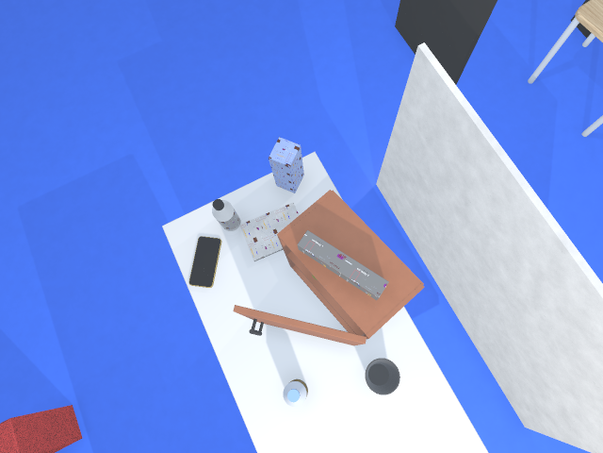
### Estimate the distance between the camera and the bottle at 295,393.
The range from the camera to the bottle at 295,393 is 1.03 metres.

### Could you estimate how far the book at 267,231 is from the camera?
Relative to the camera, the book at 267,231 sits at a depth of 1.28 metres.

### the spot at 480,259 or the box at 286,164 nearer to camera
Of the two, the spot at 480,259 and the box at 286,164, the one nearest the camera is the box at 286,164.

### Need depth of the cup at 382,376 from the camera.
The depth of the cup at 382,376 is 1.15 metres.

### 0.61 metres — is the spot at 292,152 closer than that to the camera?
No

